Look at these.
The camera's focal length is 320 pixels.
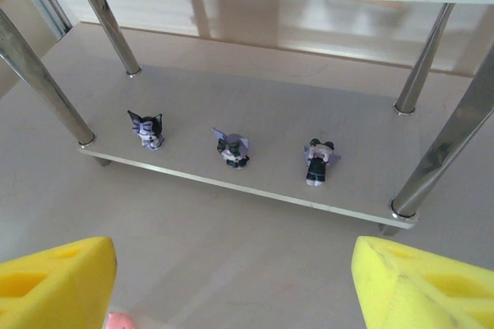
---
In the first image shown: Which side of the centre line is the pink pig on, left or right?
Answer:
left
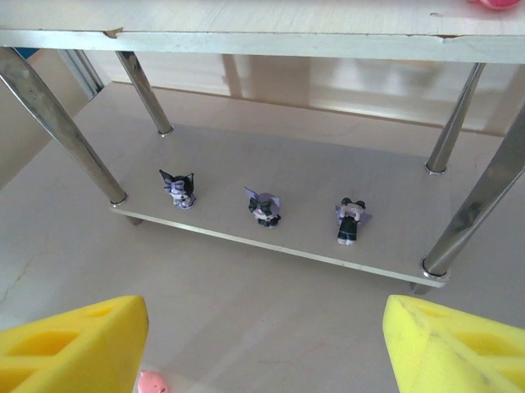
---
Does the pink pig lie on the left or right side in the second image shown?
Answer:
left
